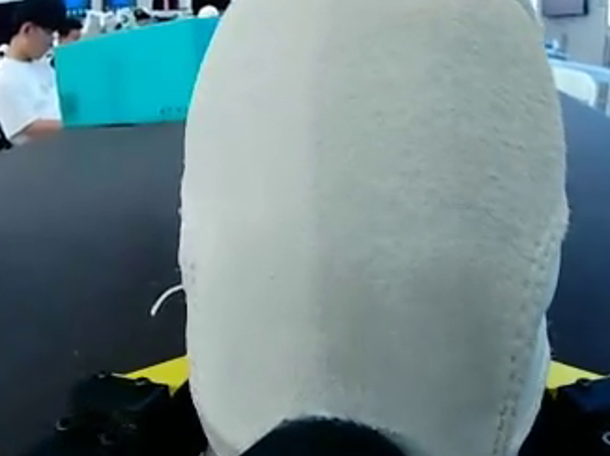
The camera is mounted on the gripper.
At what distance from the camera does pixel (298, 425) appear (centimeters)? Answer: 5.5 cm.
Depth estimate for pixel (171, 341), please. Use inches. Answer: 6.1 in.
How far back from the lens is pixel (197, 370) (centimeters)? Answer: 6.8 cm.
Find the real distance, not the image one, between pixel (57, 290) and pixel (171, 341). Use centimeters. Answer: 8.7 cm.
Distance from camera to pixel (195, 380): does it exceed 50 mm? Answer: Yes.
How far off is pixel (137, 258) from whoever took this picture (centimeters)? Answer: 21.3 cm.
